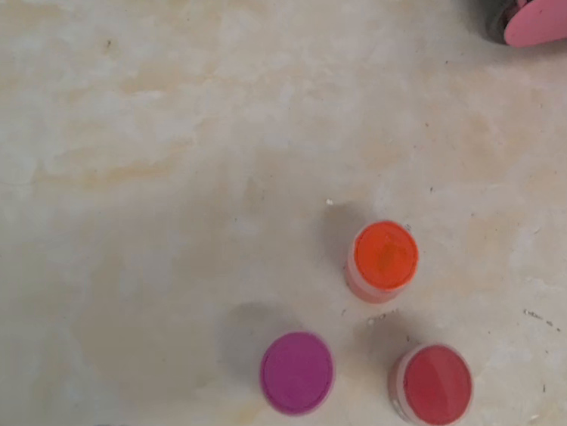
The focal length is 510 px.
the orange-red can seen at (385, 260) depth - 23.4 cm.
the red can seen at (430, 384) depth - 21.5 cm.
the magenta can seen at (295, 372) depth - 21.2 cm.
